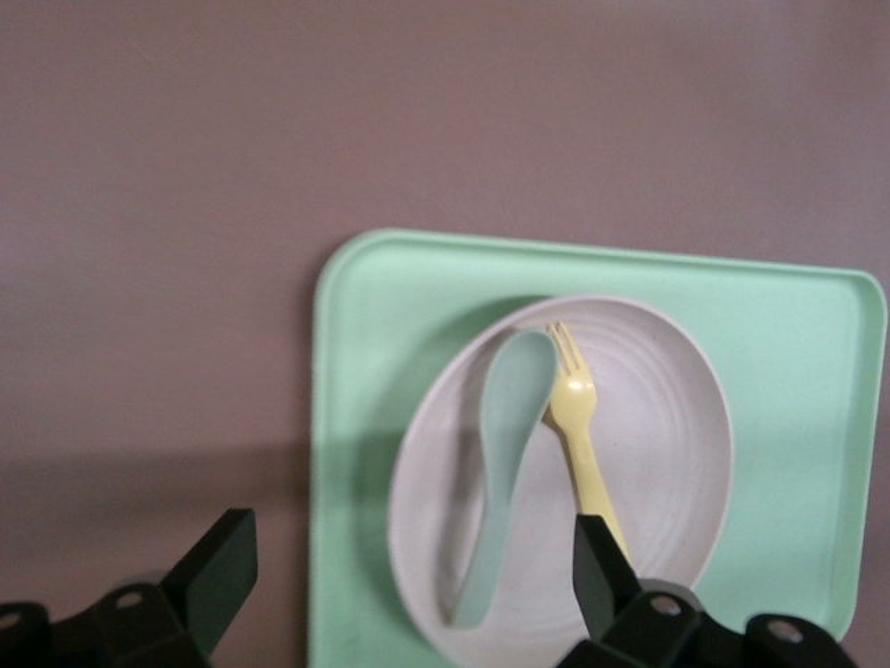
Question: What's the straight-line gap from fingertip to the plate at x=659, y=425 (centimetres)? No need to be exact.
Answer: 19 cm.

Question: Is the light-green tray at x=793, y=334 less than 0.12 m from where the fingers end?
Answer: No.

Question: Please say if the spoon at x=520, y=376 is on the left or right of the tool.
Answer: Right.

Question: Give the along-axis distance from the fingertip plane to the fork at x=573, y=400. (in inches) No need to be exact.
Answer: 4 in.

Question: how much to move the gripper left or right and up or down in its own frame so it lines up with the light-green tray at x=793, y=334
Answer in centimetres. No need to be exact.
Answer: Right by 23 cm, up by 5 cm.

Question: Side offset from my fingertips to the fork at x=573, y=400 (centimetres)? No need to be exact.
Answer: Right by 7 cm.

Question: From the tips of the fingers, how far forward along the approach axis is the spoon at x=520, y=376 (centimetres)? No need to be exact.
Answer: 9 cm.

